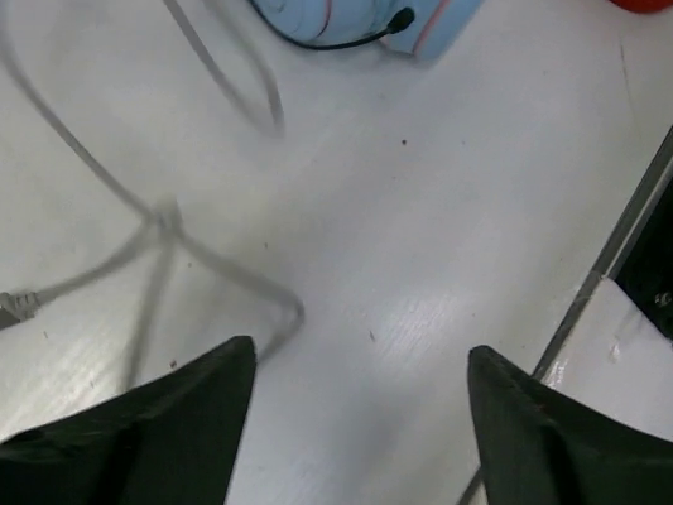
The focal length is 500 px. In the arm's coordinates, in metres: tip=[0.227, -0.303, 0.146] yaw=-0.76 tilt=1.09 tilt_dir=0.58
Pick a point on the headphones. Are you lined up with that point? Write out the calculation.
Headphones: at (417, 22)
Spot straight below the gripper: (271, 362)
Gap right in the image: about 0.058 m
Gap up in the image: about 0.181 m
Image right, in the arm's axes = (cos(yaw), sin(yaw)) = (cos(-0.76), sin(-0.76)) = (0.725, -0.689)
Image up, in the arm's axes = (-sin(yaw), cos(yaw)) = (0.689, 0.725)
Move = gap right * image right + gap up * image up = 0.058 * (0.725, -0.689) + 0.181 * (0.689, 0.725) = (0.167, 0.091) m
New position = tip + move = (0.227, -0.303) + (0.167, 0.091) = (0.394, -0.212) m
Distance to move = sqrt(0.167^2 + 0.091^2) = 0.190 m
Lined up (within 0.02 m)? 0.190 >= 0.02, so no
